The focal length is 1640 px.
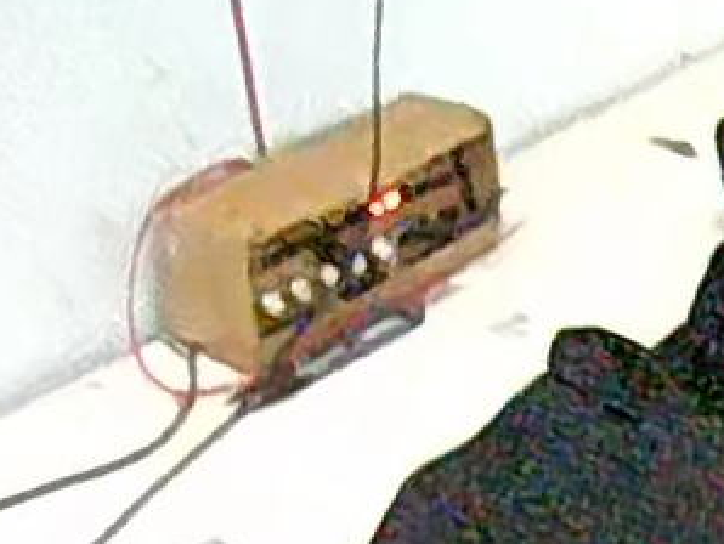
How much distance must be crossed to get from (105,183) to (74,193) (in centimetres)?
1.7

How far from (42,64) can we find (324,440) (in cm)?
21.5

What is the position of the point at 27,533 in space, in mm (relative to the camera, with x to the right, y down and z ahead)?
(-138, 108, 697)

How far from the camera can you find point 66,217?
31.72 inches

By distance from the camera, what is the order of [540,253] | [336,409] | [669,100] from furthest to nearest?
[669,100] → [540,253] → [336,409]

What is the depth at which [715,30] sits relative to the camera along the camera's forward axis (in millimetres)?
1093

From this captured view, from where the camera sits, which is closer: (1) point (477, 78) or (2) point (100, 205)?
(2) point (100, 205)

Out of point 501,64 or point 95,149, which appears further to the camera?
point 501,64

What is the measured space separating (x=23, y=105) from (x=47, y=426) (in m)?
0.15

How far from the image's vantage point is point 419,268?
85.1 cm

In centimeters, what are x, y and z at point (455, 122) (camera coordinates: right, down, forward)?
(4.9, -7.8, 85.6)

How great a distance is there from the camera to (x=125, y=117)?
0.80 metres

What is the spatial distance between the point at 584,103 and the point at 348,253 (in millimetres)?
242

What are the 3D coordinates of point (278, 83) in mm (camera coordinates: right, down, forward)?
(-44, -100, 875)

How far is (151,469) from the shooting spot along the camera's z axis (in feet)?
2.40

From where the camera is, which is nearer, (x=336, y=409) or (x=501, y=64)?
(x=336, y=409)

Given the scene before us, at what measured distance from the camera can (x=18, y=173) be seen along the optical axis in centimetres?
77.7

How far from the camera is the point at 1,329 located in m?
0.81

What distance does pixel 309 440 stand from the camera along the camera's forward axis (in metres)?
0.74

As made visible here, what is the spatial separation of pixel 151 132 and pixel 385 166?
11.7 centimetres

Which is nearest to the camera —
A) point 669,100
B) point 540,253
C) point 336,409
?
point 336,409

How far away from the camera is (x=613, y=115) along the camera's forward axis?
3.219 ft

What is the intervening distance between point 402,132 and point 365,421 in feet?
0.55
